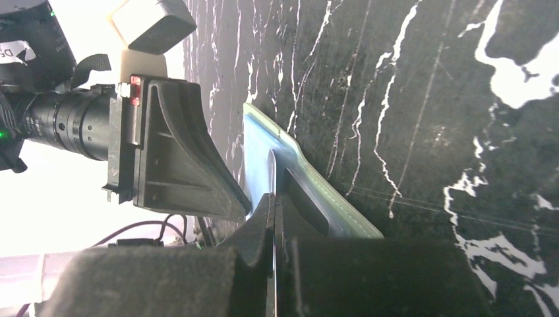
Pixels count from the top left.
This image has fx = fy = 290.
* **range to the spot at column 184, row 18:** 21 cm.
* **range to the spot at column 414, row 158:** 10 cm.
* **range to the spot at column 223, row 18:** 29 cm.
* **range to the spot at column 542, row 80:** 6 cm.
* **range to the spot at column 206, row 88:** 39 cm.
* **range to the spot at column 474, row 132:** 8 cm.
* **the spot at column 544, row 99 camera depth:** 6 cm.
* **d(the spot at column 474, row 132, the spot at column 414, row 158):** 2 cm.
